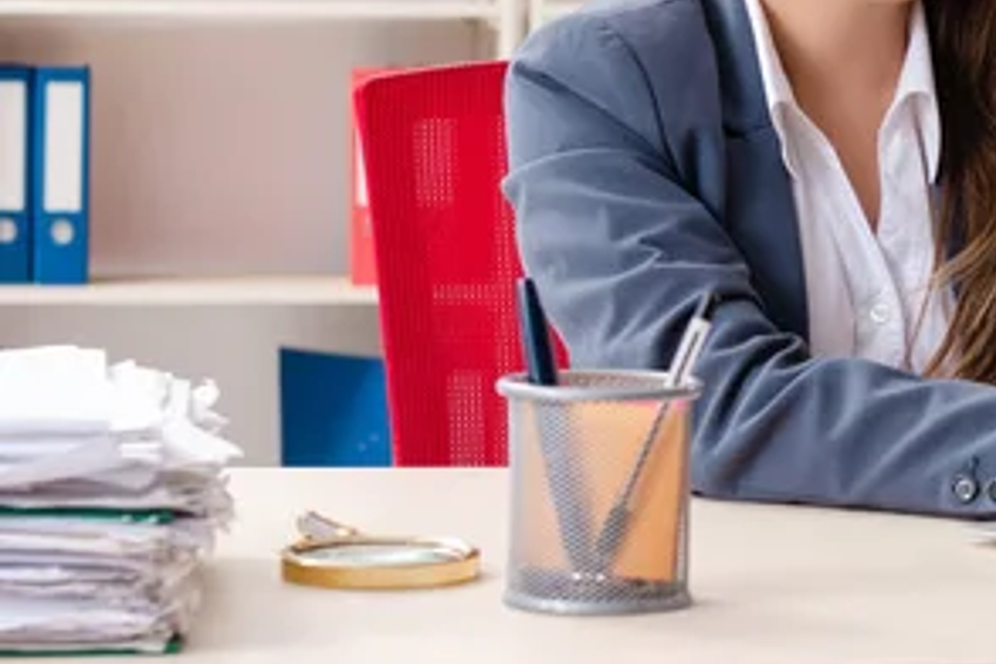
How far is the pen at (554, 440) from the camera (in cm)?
364.4
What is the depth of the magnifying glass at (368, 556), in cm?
385.4
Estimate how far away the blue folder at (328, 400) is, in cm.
666.7
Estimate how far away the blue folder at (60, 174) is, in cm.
649.1
